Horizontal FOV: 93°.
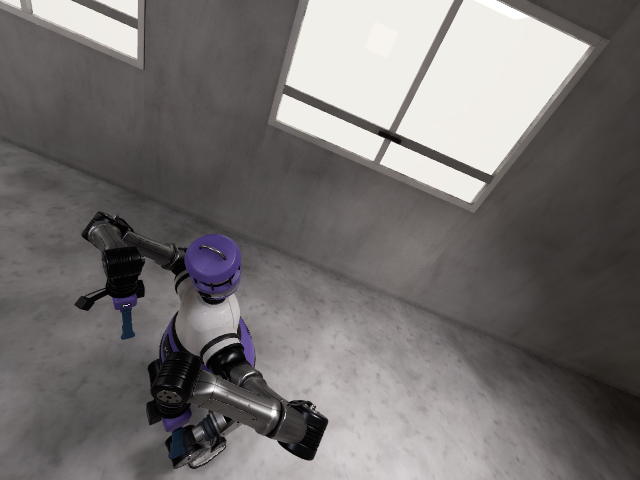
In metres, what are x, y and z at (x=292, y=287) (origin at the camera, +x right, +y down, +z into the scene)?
(-0.247, 0.427, 2.718)

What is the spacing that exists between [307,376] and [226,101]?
2119 millimetres

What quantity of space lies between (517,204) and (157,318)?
9.161ft

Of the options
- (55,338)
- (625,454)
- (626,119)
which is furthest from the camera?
(625,454)

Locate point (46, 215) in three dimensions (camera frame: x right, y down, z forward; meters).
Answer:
(-2.146, -0.192, 2.373)

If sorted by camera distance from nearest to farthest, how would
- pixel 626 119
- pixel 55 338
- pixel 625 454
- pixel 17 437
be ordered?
pixel 17 437
pixel 55 338
pixel 626 119
pixel 625 454

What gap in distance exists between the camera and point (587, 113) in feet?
6.480

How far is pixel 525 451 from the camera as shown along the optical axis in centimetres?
227.2

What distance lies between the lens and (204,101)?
2.342 meters

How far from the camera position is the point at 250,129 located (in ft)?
7.881

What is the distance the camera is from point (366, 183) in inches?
97.89

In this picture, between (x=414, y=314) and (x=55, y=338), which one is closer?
(x=55, y=338)

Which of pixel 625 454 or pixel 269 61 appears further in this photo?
pixel 625 454

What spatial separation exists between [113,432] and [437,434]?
1999mm

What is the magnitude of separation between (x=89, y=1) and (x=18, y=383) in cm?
244.2

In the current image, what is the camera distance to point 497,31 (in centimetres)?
207.3

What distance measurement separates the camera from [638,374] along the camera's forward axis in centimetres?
312.2

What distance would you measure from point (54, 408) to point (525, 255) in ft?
11.002

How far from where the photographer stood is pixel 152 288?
2.212 meters

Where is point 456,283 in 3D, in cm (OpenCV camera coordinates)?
(130.0, 41.4, 288.0)

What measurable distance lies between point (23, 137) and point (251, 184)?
218.8cm

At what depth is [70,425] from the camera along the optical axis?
147.9cm

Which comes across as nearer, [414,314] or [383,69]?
[383,69]
